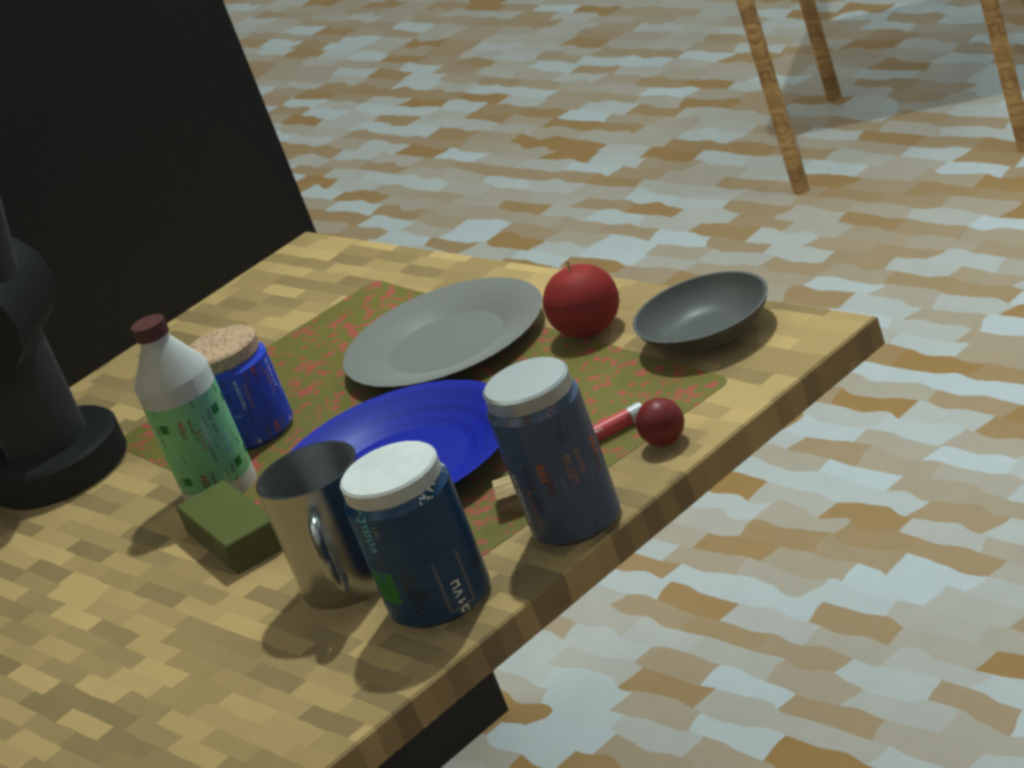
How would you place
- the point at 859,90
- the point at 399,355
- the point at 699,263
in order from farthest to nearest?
the point at 859,90 > the point at 699,263 > the point at 399,355

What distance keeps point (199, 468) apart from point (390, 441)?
169 millimetres

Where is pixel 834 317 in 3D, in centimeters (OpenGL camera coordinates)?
(27.6, 5.7, -201.9)

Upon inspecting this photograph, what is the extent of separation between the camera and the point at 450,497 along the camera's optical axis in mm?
1763

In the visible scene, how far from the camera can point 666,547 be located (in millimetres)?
3119

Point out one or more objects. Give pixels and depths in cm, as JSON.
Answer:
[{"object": "jar", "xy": [551, 451], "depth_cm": 178.5}]

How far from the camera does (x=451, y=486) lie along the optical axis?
1.769 meters

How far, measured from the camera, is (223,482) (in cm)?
205.6

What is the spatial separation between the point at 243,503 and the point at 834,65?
8.694ft

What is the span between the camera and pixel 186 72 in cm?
247.8

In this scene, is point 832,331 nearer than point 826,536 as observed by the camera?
Yes

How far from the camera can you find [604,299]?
2.108m

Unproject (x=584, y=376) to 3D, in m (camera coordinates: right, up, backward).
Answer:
(0.064, 0.007, -2.074)

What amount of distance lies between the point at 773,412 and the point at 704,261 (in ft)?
6.377

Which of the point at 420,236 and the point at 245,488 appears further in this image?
the point at 420,236

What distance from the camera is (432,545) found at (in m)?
1.754

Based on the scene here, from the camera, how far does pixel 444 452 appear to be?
2026mm

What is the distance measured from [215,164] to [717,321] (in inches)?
27.16
